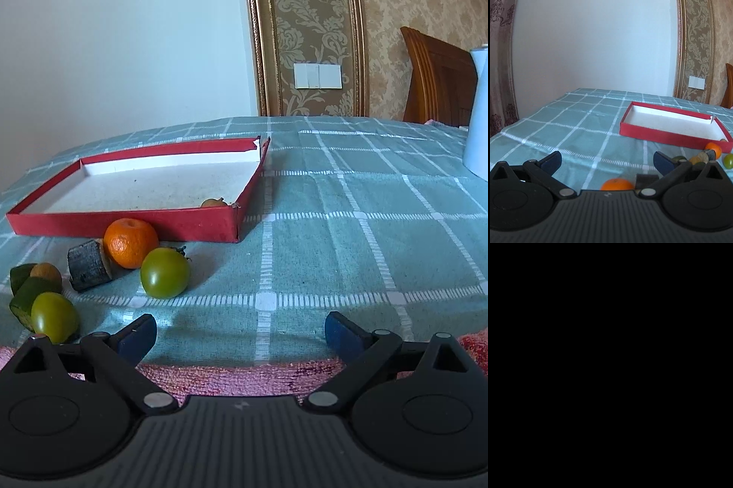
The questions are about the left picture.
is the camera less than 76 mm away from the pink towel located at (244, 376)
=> No
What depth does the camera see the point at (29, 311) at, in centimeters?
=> 14.8
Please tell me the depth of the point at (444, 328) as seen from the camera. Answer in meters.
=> 0.136
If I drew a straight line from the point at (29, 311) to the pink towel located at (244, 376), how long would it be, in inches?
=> 5.9
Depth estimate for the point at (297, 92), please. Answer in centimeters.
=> 80.1
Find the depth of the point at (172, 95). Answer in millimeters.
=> 811
